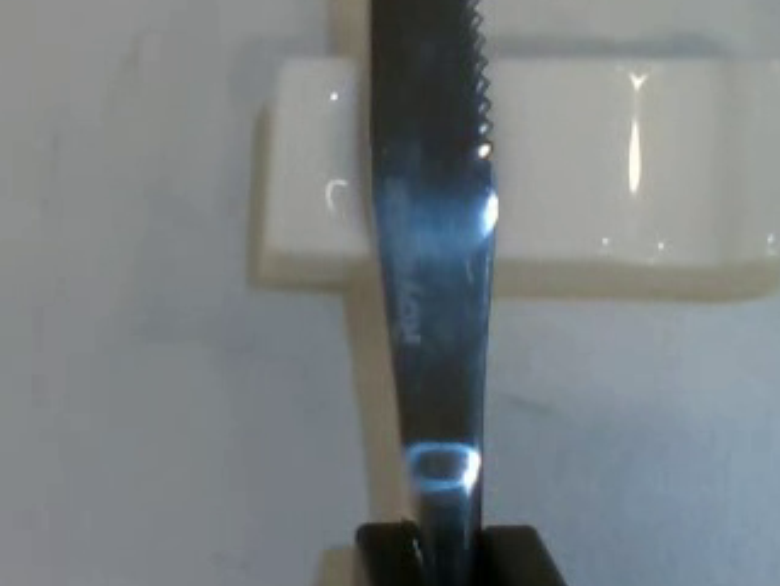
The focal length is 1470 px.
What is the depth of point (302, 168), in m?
0.219
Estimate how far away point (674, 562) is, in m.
0.212
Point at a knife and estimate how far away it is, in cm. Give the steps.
Pixel: (433, 173)
Opposite edges: (372, 208), (496, 199)
Apparent size = √((496 − 372)² + (208 − 199)²) = 124 px
True size ≈ 1.5 cm
Distance from the camera = focal length × true size ÷ apparent size = 1470 × 1.5 ÷ 124 = 17.8 cm
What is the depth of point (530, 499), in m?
0.217
